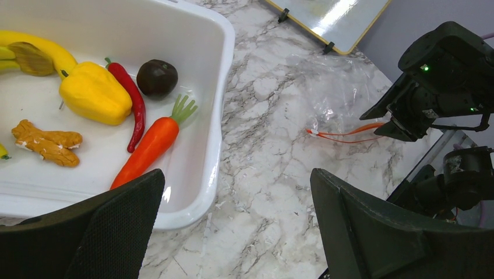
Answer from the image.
(1) lateral delta fingertips to the carrot at (160, 136)
Answer in centimeters. Positive means right.
Solution: -12.1
(2) lateral delta fingertips to the yellow pepper at (95, 96)
Answer in centimeters. Use signs: + is right.
Solution: -20.2
(3) lateral delta fingertips to the red chili at (139, 110)
Answer in centimeters. Positive means right.
Solution: -16.1
(4) lateral delta fingertips to the white tub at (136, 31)
Answer in centimeters. Use signs: + is right.
Solution: -16.4
